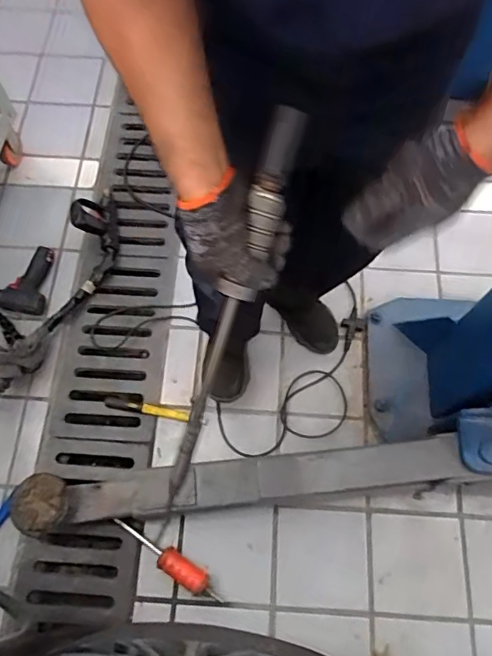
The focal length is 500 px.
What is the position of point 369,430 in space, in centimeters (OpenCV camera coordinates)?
(29.6, 24.4, 119.7)

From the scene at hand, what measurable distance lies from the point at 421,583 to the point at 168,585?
1.809ft

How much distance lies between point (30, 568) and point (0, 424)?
38.4cm

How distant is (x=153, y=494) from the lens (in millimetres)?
1057

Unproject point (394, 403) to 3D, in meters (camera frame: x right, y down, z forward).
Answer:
(0.357, 0.183, 1.208)

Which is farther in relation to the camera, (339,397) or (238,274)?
(339,397)

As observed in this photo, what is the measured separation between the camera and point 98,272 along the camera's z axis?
1.328 metres

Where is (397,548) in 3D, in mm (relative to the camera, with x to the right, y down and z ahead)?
(332, 484, 1098)

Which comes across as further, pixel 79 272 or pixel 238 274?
pixel 79 272

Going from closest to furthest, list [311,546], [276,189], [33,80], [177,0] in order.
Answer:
1. [177,0]
2. [276,189]
3. [311,546]
4. [33,80]

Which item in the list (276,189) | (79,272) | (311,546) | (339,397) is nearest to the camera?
(276,189)

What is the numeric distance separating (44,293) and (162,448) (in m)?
0.522

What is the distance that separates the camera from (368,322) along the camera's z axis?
1.312 metres

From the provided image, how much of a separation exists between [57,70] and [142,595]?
5.069ft

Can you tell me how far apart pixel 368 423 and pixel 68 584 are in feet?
2.532

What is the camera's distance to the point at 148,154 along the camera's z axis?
151.8 centimetres

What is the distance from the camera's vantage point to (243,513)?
45.06 inches

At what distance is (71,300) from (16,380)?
9.71 inches

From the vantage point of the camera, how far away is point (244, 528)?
1.128 m

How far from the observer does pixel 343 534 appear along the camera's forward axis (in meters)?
1.144

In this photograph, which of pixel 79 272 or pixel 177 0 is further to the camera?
pixel 79 272

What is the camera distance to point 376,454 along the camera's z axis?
3.469 feet

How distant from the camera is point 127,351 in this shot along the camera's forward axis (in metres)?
1.285
